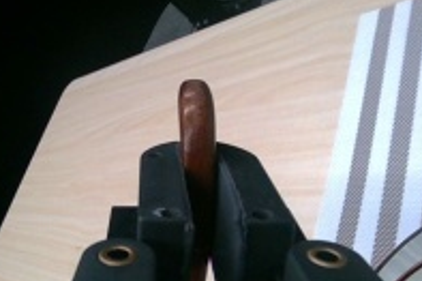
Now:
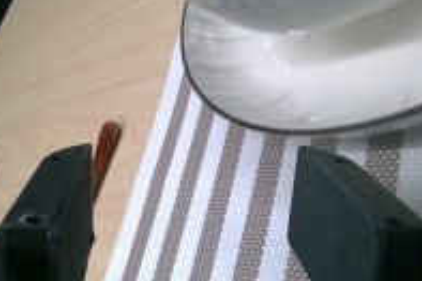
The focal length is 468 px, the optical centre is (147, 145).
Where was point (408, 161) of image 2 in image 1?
out of view
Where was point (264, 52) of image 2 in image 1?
out of view
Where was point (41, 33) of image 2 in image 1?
[95, 195]
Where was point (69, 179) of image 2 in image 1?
on the gripper
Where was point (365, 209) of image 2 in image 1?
on the gripper
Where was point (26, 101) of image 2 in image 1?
out of view
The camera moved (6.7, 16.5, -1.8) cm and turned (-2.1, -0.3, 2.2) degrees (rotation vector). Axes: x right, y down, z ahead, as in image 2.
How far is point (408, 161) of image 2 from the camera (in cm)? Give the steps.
Same point in image 1: out of view, so can't triangulate
Depth by eye ≈ 14.4 cm
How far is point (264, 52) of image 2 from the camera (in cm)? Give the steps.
Same point in image 1: out of view, so can't triangulate
Depth by eye ≈ 20.5 cm
